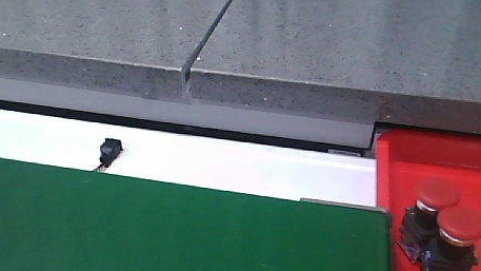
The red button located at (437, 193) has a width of 0.035 m.
